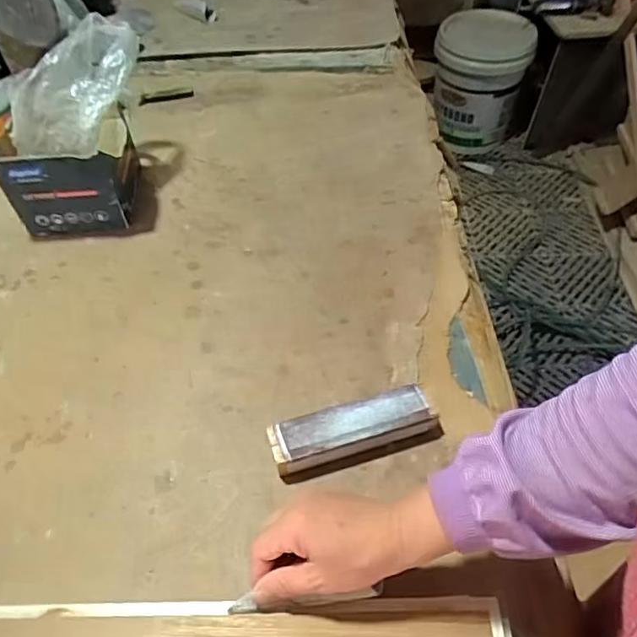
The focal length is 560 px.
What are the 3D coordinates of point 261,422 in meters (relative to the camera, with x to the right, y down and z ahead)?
(-0.056, 0.102, 0.539)

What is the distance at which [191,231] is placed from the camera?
0.694 metres

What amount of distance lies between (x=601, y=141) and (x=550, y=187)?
34.5 cm

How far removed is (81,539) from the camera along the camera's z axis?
468mm

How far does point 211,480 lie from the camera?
50.3 centimetres

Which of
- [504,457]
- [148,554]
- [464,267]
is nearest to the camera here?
[504,457]

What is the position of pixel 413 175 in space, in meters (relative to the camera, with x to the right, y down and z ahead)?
(0.131, -0.196, 0.779)

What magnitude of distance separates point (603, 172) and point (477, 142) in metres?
0.422

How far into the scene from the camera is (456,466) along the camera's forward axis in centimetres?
36.1

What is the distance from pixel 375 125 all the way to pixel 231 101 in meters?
0.219

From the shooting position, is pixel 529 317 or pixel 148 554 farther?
pixel 529 317

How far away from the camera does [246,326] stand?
611 millimetres

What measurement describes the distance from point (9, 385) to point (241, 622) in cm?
34.2

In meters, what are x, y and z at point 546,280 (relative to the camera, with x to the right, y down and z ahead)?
(0.660, -0.109, 1.641)

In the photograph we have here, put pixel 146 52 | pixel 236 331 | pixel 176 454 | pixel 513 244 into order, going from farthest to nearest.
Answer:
1. pixel 513 244
2. pixel 146 52
3. pixel 236 331
4. pixel 176 454

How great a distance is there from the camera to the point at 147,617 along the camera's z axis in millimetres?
402

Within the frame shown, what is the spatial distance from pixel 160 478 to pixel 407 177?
512 mm

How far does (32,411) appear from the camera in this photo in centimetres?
54.4

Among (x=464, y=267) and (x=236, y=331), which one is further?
(x=464, y=267)

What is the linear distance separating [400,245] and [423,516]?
0.397 m

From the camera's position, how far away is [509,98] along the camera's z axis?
6.273 feet

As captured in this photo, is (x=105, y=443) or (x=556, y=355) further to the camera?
(x=556, y=355)

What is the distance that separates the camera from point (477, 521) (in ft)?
1.125
